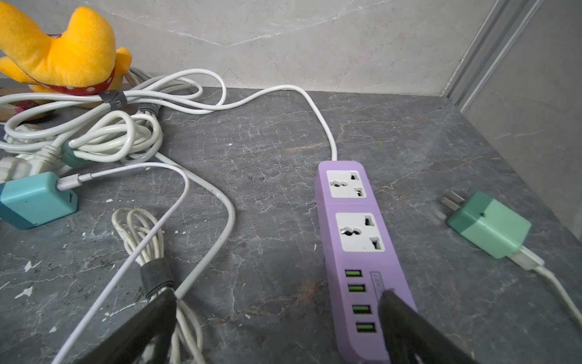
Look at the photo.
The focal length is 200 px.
**If you subtract the horizontal image position of the teal plug adapter at <53, 201> from that of the purple power strip at <362, 266>, measured from the left edge, is the result positive?**
yes

**In the picture, if the purple power strip at <362, 266> slid a little to the left, would the sideways gap between the purple power strip at <362, 266> and the teal plug adapter at <53, 201> widen?**
no

**If the image were displayed upside down on a monitor, which of the teal plug adapter at <53, 201> or the purple power strip at <362, 266> would a viewer see further up the screen?**
the purple power strip

